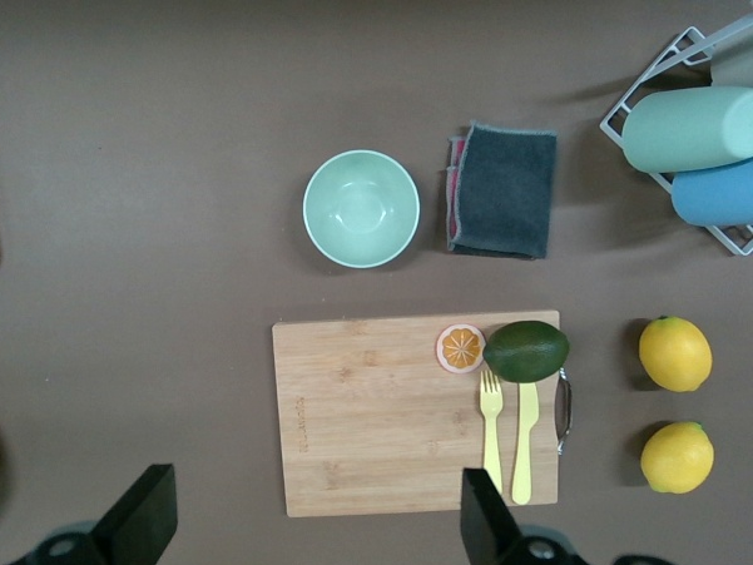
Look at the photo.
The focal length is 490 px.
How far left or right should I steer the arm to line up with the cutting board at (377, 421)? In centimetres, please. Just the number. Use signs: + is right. 4.1
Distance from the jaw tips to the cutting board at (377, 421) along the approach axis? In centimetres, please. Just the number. 39.7
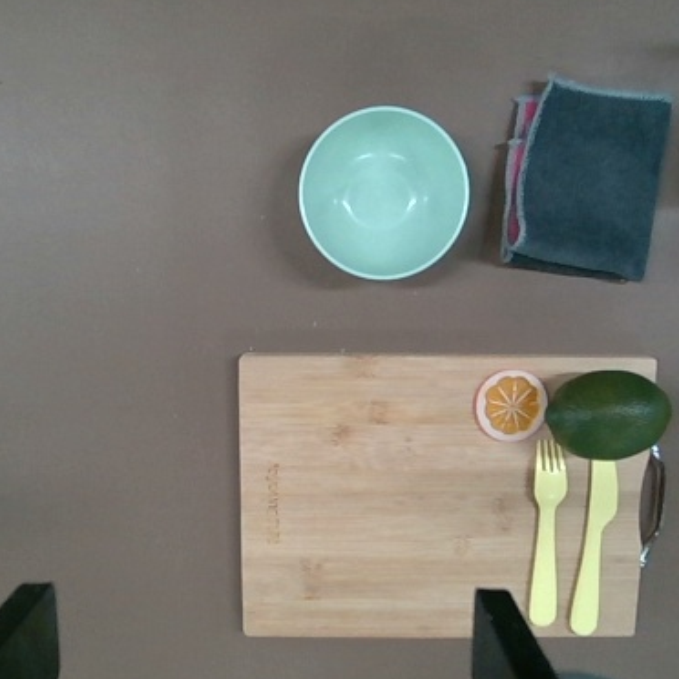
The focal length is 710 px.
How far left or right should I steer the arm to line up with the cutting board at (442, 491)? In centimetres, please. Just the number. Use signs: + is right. 11.5
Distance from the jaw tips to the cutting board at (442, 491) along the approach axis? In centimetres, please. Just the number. 39.9
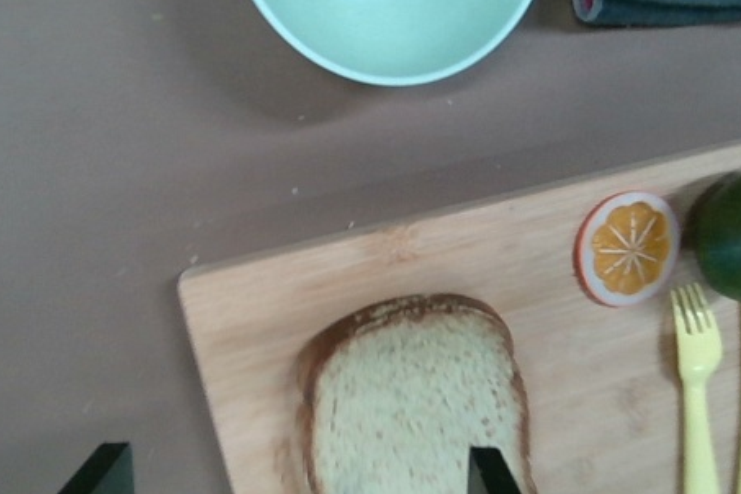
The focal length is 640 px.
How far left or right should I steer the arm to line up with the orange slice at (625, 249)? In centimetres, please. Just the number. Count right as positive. 15.0
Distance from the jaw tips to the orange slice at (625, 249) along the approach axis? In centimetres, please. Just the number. 15.3
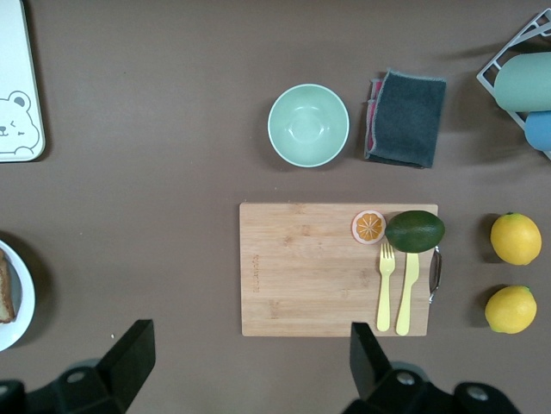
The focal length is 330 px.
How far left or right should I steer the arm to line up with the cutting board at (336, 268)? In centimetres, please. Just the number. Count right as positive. 11.5
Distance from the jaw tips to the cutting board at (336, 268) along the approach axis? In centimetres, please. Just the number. 40.0
